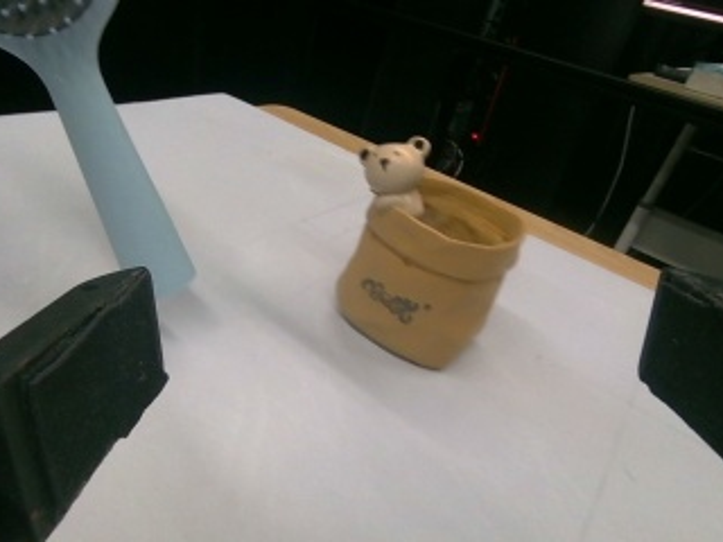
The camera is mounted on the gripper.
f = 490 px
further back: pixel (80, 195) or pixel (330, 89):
pixel (330, 89)
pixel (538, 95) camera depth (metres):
1.66
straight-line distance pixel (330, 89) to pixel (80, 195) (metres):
1.32
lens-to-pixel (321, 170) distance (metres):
0.46
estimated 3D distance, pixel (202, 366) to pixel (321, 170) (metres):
0.27
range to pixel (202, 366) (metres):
0.23
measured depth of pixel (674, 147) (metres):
1.39
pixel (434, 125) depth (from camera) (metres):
1.72
